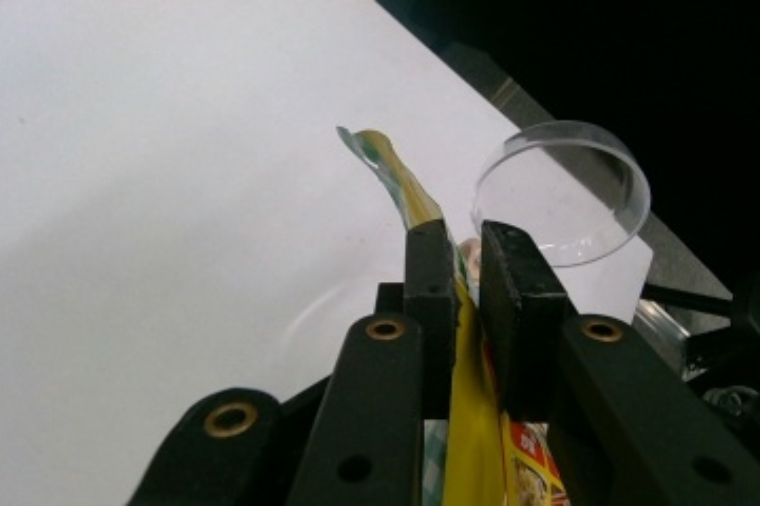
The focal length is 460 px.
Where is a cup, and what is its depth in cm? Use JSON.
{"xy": [562, 184], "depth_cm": 21.7}
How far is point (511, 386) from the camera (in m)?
0.08
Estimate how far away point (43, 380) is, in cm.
22.3
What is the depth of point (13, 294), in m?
0.23
